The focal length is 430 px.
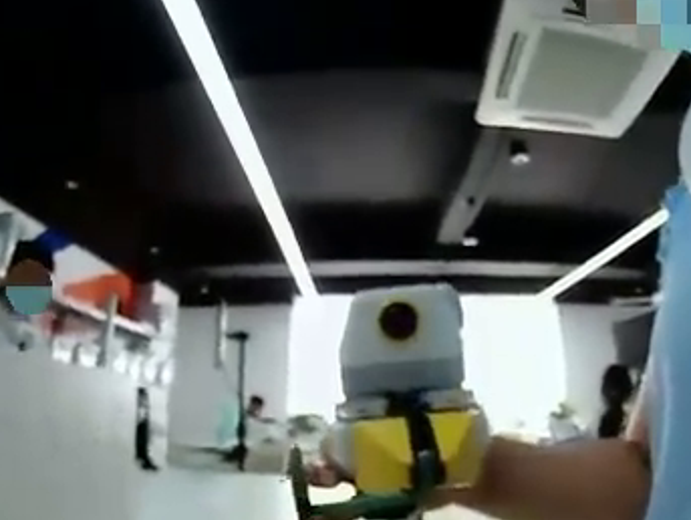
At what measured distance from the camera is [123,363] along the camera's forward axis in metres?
3.88

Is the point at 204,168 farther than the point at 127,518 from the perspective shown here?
Yes

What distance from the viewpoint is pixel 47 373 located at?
1.096 ft

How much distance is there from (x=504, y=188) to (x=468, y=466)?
3745mm

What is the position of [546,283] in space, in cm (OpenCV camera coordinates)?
(284.2, 23.7, 556.5)

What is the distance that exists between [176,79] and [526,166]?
2609 millimetres

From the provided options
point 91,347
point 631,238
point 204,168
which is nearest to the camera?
point 204,168

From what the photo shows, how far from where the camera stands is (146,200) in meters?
3.31

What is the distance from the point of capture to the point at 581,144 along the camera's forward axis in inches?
111.51

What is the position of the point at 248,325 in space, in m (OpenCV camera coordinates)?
(-1.339, 0.897, 5.782)

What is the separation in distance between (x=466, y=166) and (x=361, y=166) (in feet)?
2.70

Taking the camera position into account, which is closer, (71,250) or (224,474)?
(224,474)

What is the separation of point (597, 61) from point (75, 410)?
2.31 meters

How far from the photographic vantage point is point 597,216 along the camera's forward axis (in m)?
3.91

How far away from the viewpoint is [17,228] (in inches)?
90.17

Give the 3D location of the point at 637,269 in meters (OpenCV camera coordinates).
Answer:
(4.188, -0.049, 5.099)

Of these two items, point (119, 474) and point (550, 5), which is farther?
point (550, 5)

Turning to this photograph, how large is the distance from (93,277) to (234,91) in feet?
9.60

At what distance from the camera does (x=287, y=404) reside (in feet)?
17.03

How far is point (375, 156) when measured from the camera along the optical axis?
123.42 inches

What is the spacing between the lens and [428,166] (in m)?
3.26

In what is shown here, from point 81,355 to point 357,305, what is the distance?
371.9 centimetres

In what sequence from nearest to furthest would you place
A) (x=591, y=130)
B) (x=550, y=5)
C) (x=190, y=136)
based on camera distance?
(x=550, y=5) → (x=591, y=130) → (x=190, y=136)
